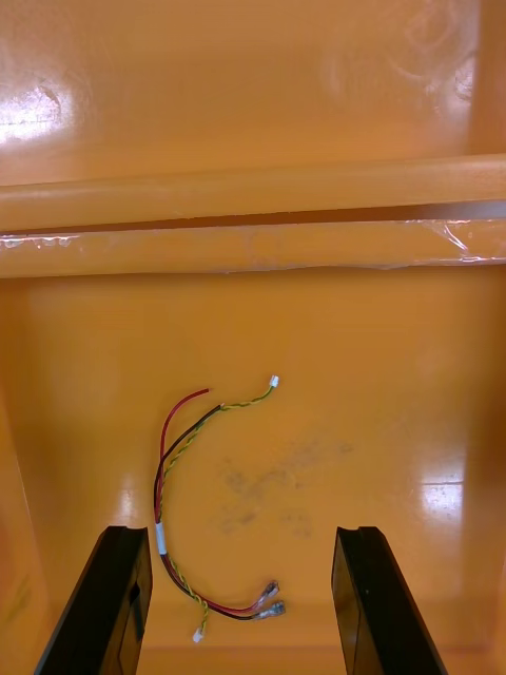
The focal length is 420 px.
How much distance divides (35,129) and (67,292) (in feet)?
0.26

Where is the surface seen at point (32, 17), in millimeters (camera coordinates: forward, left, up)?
(183, 94, 142)

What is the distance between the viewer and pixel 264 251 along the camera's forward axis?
14.7 centimetres

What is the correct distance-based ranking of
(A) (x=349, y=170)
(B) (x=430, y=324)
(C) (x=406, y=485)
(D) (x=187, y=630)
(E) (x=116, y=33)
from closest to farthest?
(A) (x=349, y=170) → (E) (x=116, y=33) → (B) (x=430, y=324) → (C) (x=406, y=485) → (D) (x=187, y=630)

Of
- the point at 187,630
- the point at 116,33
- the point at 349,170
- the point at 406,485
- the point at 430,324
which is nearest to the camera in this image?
the point at 349,170

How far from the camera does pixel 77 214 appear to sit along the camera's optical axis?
0.14 meters

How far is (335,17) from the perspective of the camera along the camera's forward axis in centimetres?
18.1

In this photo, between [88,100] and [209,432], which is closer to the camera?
[88,100]

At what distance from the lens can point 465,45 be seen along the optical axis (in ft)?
0.60

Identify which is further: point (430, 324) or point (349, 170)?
point (430, 324)

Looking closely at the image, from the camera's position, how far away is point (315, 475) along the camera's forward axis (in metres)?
0.25

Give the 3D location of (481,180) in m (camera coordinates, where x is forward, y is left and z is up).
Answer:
(0.139, -0.080, 0.053)

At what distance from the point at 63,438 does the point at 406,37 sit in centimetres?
26.8

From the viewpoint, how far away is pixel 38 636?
0.27 metres

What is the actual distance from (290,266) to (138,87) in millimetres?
118

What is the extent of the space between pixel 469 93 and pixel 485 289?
0.09 m

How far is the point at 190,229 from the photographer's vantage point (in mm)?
145

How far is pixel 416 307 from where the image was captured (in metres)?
0.22

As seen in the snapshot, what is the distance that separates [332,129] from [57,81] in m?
0.13

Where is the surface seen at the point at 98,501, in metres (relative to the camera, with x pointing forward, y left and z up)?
(0.254, 0.089, -0.101)

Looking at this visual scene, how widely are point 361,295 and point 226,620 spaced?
23.4 centimetres

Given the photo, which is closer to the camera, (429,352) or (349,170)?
(349,170)

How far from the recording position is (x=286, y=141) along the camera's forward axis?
0.20m
